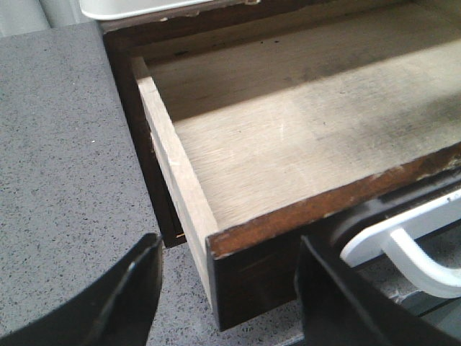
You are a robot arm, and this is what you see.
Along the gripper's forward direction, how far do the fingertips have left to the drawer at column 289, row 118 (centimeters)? 16.2
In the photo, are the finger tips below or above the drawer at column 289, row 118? below
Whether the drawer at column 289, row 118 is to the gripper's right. yep
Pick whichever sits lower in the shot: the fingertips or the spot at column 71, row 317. the spot at column 71, row 317
